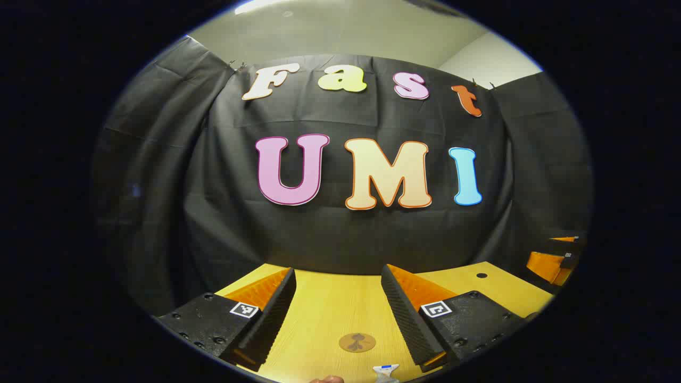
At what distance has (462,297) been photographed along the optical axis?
0.206 feet

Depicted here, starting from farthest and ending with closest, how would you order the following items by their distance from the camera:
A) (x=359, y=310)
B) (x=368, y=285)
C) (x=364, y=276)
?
(x=364, y=276) → (x=368, y=285) → (x=359, y=310)

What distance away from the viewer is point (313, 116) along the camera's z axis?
63.9 cm

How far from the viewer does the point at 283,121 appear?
639mm

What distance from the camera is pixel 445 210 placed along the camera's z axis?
601 millimetres

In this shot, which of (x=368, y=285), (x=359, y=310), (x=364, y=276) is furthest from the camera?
(x=364, y=276)

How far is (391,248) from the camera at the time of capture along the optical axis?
62.7cm

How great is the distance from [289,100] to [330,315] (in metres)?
0.940

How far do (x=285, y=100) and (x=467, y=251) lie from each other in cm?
116.7

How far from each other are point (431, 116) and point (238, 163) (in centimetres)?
88.7

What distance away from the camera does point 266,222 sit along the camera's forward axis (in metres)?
0.642

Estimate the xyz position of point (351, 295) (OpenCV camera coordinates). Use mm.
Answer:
(36, 377, 464)

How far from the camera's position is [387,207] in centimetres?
62.0

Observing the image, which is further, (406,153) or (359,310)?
(406,153)

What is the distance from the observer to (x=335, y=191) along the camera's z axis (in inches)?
24.73

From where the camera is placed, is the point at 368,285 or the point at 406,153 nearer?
the point at 368,285

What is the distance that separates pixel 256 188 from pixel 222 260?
1.438 feet

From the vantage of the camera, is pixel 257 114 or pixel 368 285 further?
pixel 257 114

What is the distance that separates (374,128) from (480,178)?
551mm

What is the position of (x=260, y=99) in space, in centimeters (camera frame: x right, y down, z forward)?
(-39.1, -52.9, 65.1)

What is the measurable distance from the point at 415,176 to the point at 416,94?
48.6 centimetres

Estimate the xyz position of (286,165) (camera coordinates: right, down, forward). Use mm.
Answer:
(-210, -124, 632)

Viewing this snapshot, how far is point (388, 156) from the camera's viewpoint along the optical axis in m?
0.618
